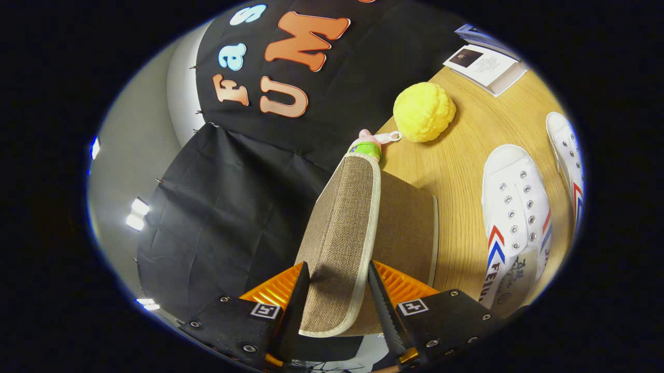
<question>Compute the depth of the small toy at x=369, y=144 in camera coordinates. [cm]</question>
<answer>about 54.5 centimetres</answer>
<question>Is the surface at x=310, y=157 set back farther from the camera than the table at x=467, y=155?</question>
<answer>yes</answer>
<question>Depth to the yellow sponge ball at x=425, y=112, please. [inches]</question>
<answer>about 10.1 inches</answer>
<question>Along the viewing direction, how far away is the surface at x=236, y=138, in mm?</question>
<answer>about 1155 millimetres</answer>
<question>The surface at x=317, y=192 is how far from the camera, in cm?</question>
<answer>about 120.1 centimetres</answer>
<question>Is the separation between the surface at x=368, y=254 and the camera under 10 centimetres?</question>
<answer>no</answer>
